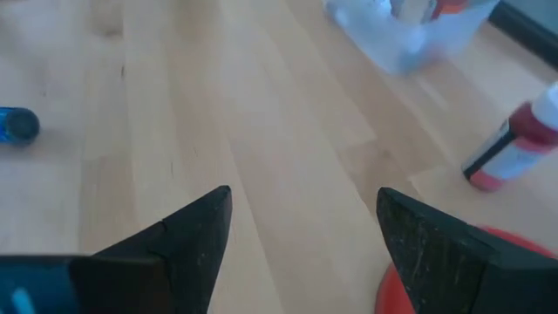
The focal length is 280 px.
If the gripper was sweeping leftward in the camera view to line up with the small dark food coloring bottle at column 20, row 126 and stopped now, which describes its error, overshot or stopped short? Stopped short
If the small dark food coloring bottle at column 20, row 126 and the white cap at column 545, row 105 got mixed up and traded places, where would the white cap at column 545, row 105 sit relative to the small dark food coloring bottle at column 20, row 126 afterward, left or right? Left
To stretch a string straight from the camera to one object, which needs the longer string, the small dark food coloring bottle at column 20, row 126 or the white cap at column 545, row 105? The small dark food coloring bottle
